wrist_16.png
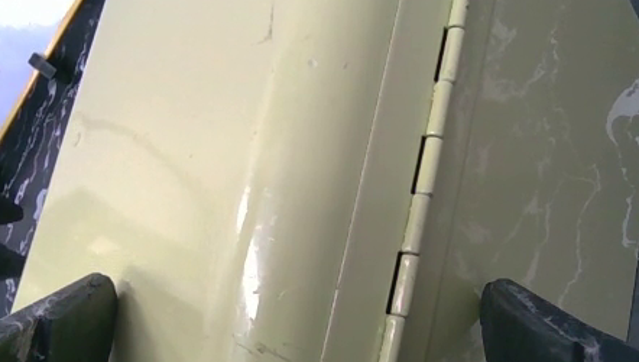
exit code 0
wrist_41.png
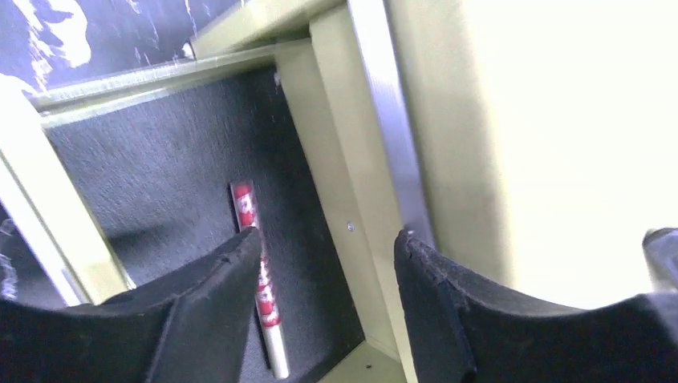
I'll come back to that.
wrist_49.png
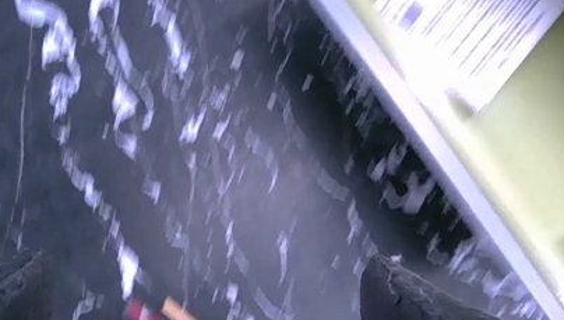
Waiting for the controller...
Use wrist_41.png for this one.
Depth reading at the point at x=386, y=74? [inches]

4.8

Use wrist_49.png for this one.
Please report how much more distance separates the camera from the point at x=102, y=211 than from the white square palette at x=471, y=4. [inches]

2.1

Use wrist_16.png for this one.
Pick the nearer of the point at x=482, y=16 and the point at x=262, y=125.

point at x=262, y=125

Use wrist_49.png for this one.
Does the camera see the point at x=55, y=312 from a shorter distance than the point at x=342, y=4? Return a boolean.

False

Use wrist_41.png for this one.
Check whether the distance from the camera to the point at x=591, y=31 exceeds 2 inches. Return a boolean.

True

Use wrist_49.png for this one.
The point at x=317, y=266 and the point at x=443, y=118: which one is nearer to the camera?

point at x=443, y=118

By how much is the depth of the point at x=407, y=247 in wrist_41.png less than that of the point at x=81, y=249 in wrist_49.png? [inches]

10.0

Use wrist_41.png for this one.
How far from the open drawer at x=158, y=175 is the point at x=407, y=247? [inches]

5.8

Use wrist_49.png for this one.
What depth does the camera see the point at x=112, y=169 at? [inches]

15.2

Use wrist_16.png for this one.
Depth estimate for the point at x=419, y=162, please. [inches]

5.0

